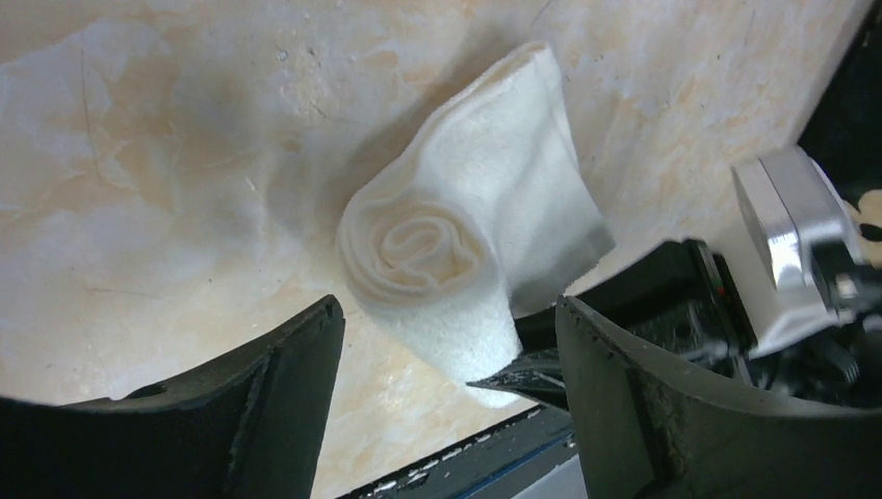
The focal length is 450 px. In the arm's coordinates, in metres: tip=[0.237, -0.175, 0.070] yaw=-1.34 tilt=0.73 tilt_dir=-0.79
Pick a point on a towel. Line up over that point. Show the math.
Towel: pixel (472, 233)
Going straight down, the gripper lands at: (392, 263)
Offset right in the picture ≈ 0.033 m
Offset up in the picture ≈ 0.006 m
Picture right, in the arm's axes = (cos(yaw), sin(yaw)) = (cos(-1.34), sin(-1.34)) = (0.229, -0.973)
Picture up, in the arm's axes = (-sin(yaw), cos(yaw)) = (0.973, 0.229)
Move = offset right × picture right + offset up × picture up = 0.033 × (0.229, -0.973) + 0.006 × (0.973, 0.229) = (0.013, -0.031) m
Target = tip + move = (0.237, -0.175) + (0.013, -0.031) = (0.250, -0.206) m
Distance to move = √(0.013² + (-0.031)²) = 0.034 m
Lined up already (within 0.02 m)? 0.034 ≥ 0.02, so no
